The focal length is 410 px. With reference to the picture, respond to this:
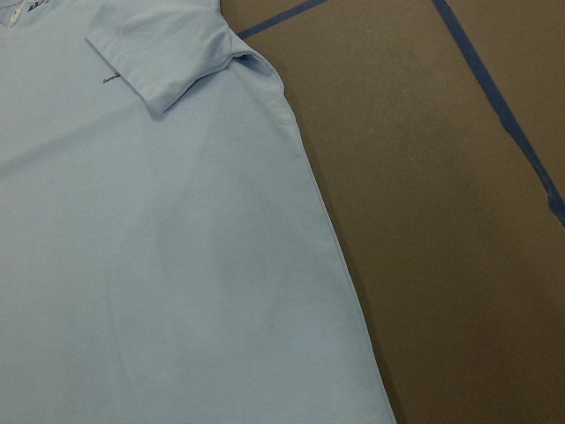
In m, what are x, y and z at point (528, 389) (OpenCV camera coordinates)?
(0.144, 0.105, 0.239)

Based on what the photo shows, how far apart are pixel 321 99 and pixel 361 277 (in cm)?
15.6

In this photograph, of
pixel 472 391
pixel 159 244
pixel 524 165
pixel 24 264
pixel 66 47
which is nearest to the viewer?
pixel 472 391

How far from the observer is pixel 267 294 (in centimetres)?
30.4

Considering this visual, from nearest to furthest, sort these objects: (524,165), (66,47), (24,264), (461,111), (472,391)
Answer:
1. (472,391)
2. (524,165)
3. (461,111)
4. (24,264)
5. (66,47)

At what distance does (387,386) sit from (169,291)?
0.18 meters

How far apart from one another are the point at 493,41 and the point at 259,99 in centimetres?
19.3

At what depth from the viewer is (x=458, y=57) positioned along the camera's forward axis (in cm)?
32.2

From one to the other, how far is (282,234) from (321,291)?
0.05m

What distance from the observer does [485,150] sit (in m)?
0.29

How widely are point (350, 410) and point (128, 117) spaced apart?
0.33m

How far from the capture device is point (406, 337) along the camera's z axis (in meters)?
0.27

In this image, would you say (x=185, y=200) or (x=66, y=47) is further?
(x=66, y=47)

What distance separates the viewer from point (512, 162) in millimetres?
284

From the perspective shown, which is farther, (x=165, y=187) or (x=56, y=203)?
(x=56, y=203)

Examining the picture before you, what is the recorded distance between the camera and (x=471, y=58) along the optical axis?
318 millimetres

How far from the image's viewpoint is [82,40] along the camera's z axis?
18.55 inches

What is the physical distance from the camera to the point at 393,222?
0.29m

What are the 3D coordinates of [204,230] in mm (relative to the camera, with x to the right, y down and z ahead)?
(-66, 17, 338)

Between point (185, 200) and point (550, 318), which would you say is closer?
point (550, 318)

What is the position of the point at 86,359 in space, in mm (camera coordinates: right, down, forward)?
(-160, 121, 331)

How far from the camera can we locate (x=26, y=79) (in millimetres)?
475

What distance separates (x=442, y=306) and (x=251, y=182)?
173mm
